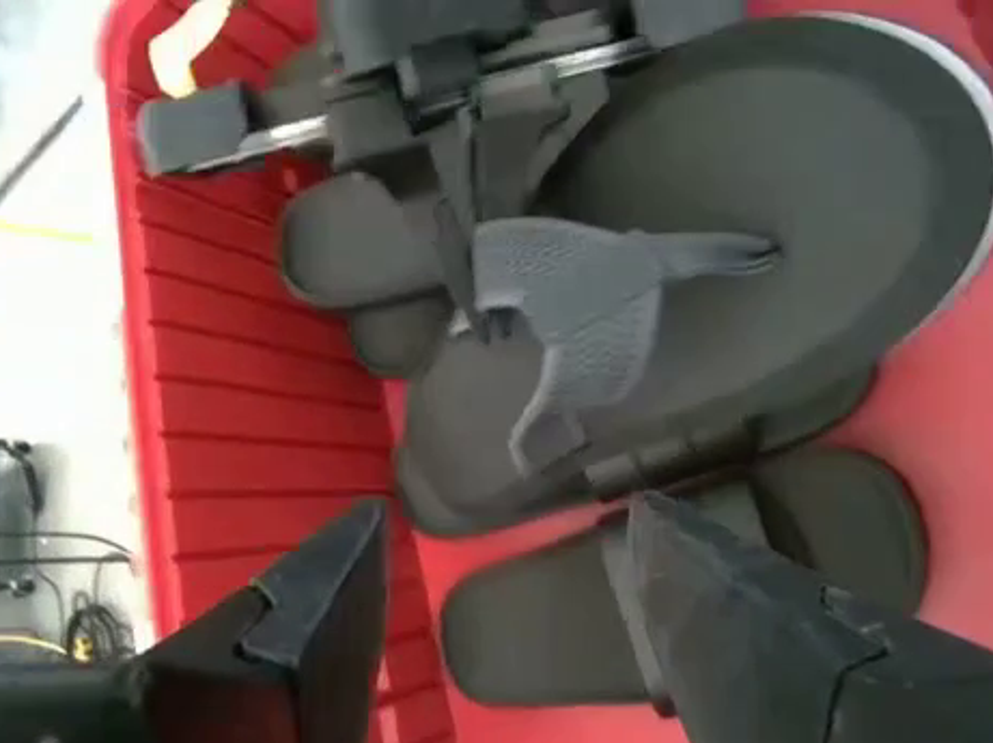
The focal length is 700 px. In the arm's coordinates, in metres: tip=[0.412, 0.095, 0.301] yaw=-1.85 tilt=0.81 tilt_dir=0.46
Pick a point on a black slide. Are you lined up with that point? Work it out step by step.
Black slide: at (821, 505)
Spot straight below the gripper: (800, 536)
Gap right in the image ~ 0.010 m
Gap up in the image ~ 0.014 m
Image right, in the arm's axes = (cos(yaw), sin(yaw)) = (cos(-1.85), sin(-1.85)) = (-0.276, -0.961)
Image up, in the arm's axes = (-sin(yaw), cos(yaw)) = (0.961, -0.276)
Move = gap right * image right + gap up * image up = 0.010 * (-0.276, -0.961) + 0.014 * (0.961, -0.276) = (0.011, -0.013) m
New position = tip + move = (0.412, 0.095) + (0.011, -0.013) = (0.423, 0.082) m
Distance to move = sqrt(0.011**2 + (-0.013)**2) = 0.017 m
Lined up (within 0.02 m)? 0.017 < 0.02, so yes
